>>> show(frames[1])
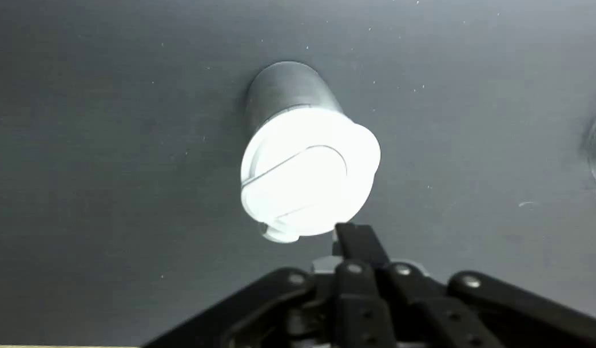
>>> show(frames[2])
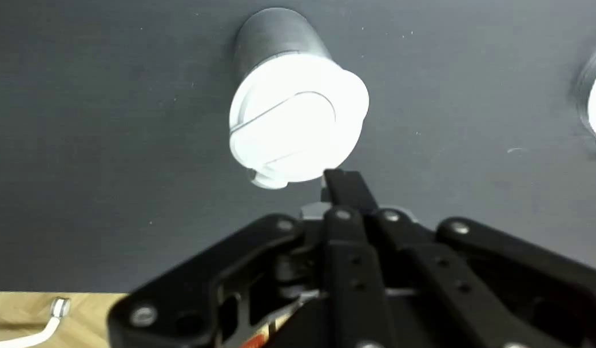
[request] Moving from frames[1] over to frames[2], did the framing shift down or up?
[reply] down
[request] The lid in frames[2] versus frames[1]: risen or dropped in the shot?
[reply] risen
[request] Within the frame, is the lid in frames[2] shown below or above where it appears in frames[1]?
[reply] above
